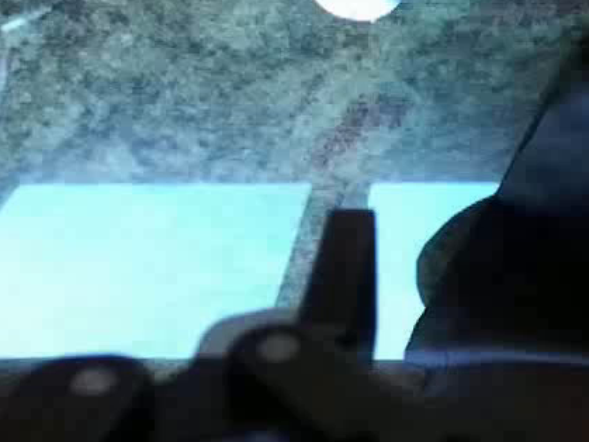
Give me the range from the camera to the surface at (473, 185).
approximately 22.1 in

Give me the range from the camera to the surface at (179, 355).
approximately 26.3 in

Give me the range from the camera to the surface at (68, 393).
approximately 4.4 in

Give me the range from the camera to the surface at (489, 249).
approximately 21.8 in

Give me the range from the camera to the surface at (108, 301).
approximately 25.6 in

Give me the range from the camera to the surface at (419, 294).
approximately 24.0 in

